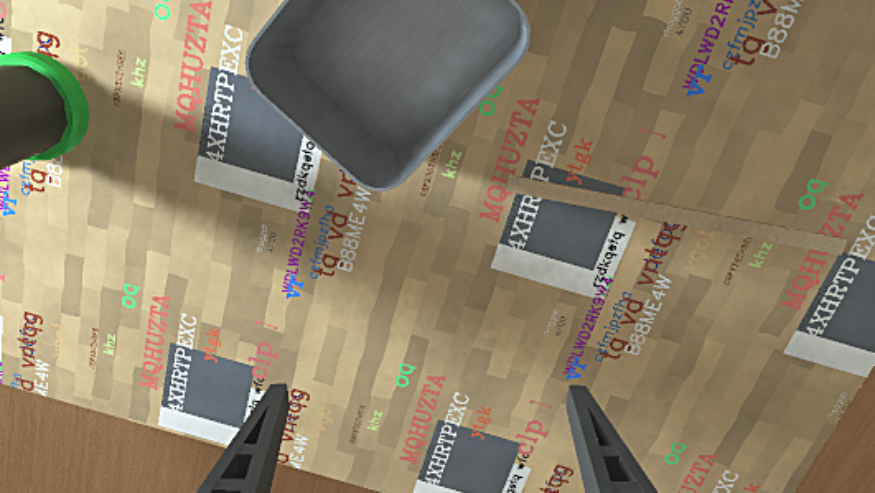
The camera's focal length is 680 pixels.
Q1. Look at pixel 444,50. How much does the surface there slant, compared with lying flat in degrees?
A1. about 0 degrees

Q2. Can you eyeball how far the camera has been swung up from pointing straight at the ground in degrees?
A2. about 22 degrees

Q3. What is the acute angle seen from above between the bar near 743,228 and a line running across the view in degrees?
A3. about 10 degrees

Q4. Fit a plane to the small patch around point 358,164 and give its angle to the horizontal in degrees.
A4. about 90 degrees

